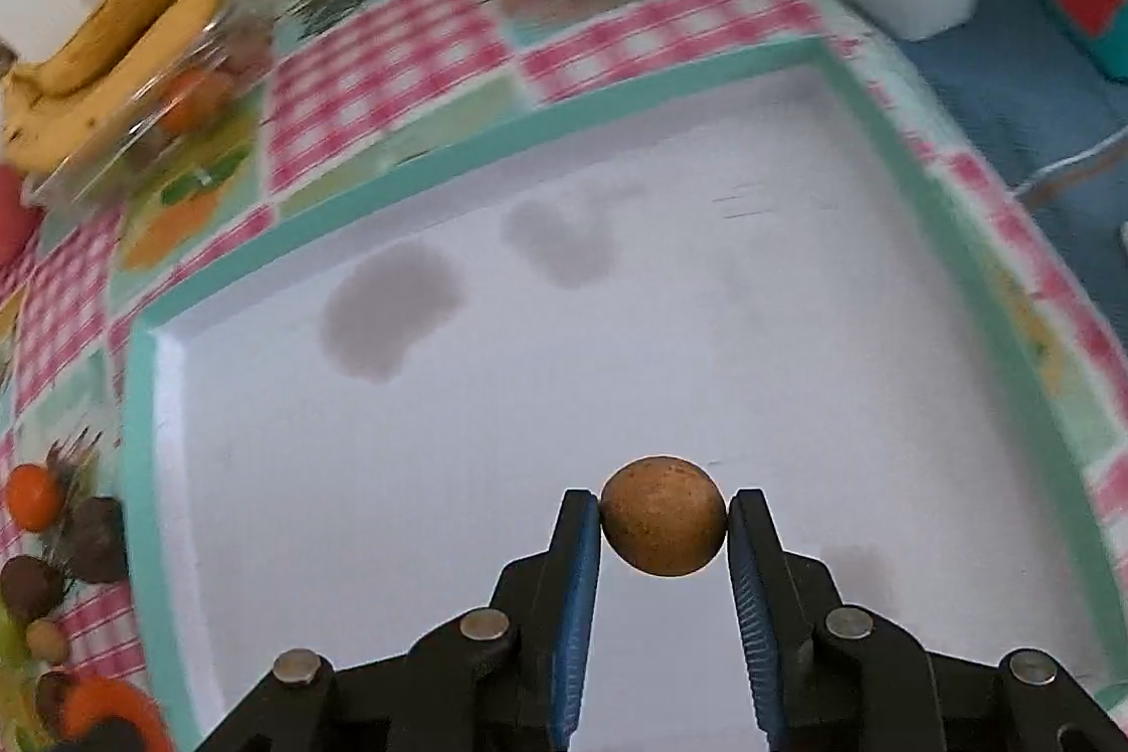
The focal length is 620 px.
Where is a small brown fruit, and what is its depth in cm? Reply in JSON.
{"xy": [665, 515], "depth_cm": 11.4}
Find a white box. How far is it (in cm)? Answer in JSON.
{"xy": [911, 0], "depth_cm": 21.2}
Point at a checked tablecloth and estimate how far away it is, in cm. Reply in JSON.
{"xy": [357, 102], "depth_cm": 23.8}
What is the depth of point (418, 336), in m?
0.196
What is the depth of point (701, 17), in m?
0.228
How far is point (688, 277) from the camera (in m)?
0.192
